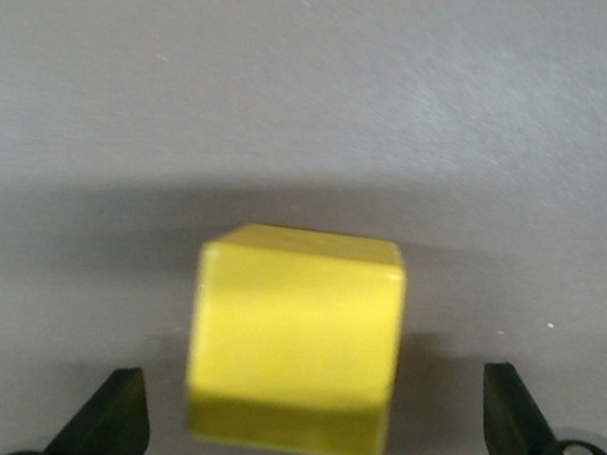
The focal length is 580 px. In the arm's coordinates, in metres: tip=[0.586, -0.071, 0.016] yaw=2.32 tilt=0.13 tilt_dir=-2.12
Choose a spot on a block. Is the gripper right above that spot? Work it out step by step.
Block: at (297, 314)
Going straight down, the gripper lands at: (317, 395)
Gap right in the picture ≈ -0.002 m
Gap up in the picture ≈ 0.028 m
Picture right, in the arm's axes = (cos(yaw), sin(yaw)) = (cos(2.32), sin(2.32)) = (-0.681, 0.732)
Picture up, in the arm's axes = (-sin(yaw), cos(yaw)) = (-0.732, -0.681)
Move = gap right × picture right + gap up × picture up = -0.002 × (-0.681, 0.732) + 0.028 × (-0.732, -0.681) = (-0.019, -0.021) m
New position = tip + move = (0.586, -0.071) + (-0.019, -0.021) = (0.567, -0.092) m
Length of the move = √((-0.019)² + (-0.021)²) = 0.028 m
Lined up (within 0.02 m)? 0.028 ≥ 0.02, so no
